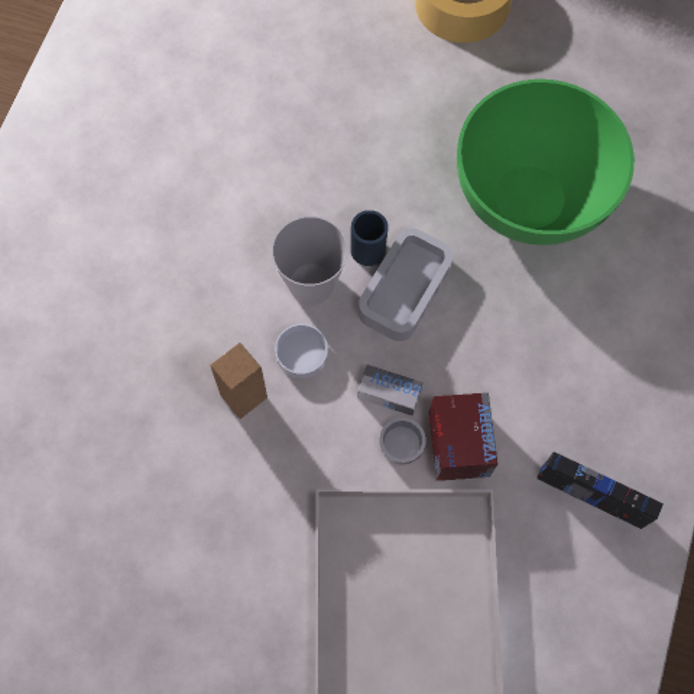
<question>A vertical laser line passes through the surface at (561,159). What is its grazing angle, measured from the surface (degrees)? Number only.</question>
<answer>43</answer>
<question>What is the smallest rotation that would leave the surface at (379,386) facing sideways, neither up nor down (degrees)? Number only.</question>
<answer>90</answer>
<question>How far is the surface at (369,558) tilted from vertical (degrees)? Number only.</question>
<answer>90</answer>
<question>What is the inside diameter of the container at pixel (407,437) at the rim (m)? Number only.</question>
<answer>0.04</answer>
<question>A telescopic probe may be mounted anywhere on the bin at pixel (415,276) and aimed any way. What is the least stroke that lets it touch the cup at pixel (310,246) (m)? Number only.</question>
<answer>0.03</answer>
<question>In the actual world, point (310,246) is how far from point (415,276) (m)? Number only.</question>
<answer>0.12</answer>
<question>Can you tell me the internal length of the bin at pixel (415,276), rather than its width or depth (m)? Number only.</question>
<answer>0.10</answer>
